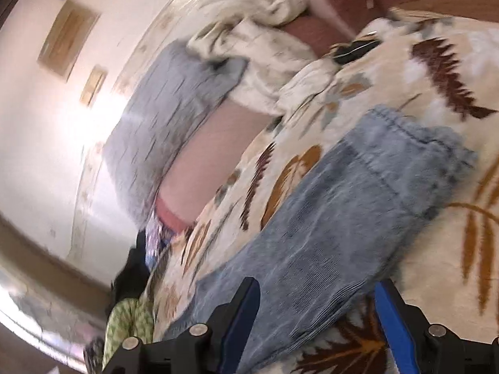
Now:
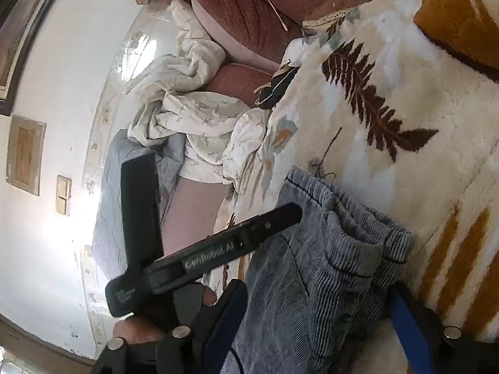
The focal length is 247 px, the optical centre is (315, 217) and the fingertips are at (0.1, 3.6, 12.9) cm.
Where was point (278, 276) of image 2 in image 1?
[343, 180]
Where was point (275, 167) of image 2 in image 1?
[341, 109]
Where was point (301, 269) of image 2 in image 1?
[377, 171]
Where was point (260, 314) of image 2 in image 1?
[310, 212]
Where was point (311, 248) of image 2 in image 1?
[389, 158]
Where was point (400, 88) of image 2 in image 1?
[479, 81]
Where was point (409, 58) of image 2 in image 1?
[491, 66]
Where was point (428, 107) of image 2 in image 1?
[494, 97]
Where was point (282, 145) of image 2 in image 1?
[351, 94]
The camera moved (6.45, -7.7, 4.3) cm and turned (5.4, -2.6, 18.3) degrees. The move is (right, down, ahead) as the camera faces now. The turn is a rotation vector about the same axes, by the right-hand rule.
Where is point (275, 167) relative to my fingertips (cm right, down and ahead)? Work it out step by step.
Same point in image 1: (341, 109)
Lens distortion: small
Corrected for the turn = (341, 109) rotated by (-5.4, 2.6, -18.3) degrees = (321, 131)
Disparity in x = 321 − 275 = 46 px
Pixels from centre = 321 − 315 = 6 px
Depth = (focal length × move right − pixels from centre × move ahead) / disparity = (247 × 6.45 − 6 × 4.3) / 46 = (1593.15 − 25.8) / 46 = 1567.35 / 46 = 34.1 cm
Right of the camera ≈ -5.6 cm
Down from the camera ≈ -7.0 cm
Offset = (right, down, depth) − fingertips = (-5.6, -7.0, 34.1) − (0.1, 3.6, 12.9) = (-5.7, -10.6, 21.2) cm
Between the fingers? no
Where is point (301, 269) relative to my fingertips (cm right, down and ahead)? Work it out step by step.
Same point in image 1: (377, 171)
Lens distortion: small
Corrected for the turn = (377, 171) rotated by (-5.4, 2.6, -18.3) degrees = (374, 175)
Disparity in y = 175 − 269 = -94 px
Pixels from centre = 175 − 217 = -42 px
Depth = (focal length × move down − pixels from centre × move ahead) / disparity = (247 × (-7.7) − (-42) × 4.3) / (-94) = (-1901.9 − (-180.6)) / (-94) = -1721.3 / (-94) = 18.3 cm
Right of the camera = (x − centre x) × depth / focal length = (301 − 315) × 18.3 / 247 = -1.0 cm
Down from the camera = (y − centre y) × depth / focal length = (269 − 217) × 18.3 / 247 = 3.9 cm
Offset = (right, down, depth) − fingertips = (-1.0, 3.9, 18.3) − (0.1, 3.6, 12.9) = (-1.1, 0.3, 5.4) cm
Between the fingers? no
